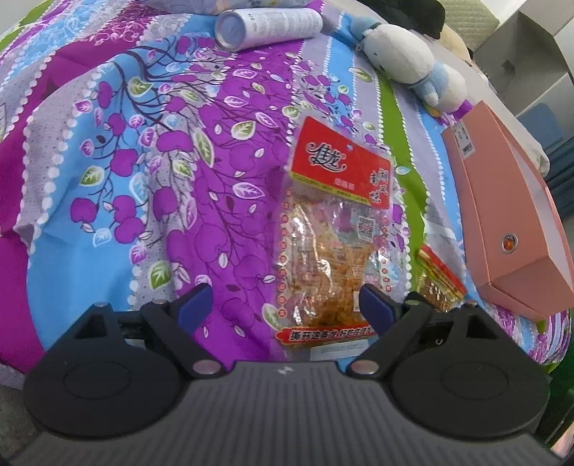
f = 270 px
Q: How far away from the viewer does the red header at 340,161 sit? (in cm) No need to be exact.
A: 20
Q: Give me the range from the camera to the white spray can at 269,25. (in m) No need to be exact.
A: 0.28
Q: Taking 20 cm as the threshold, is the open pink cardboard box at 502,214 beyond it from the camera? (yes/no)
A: yes
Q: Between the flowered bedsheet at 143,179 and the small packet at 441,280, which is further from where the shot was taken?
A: small packet
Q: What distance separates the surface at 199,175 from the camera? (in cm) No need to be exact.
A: 18
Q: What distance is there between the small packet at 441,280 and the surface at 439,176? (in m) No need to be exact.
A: 0.16
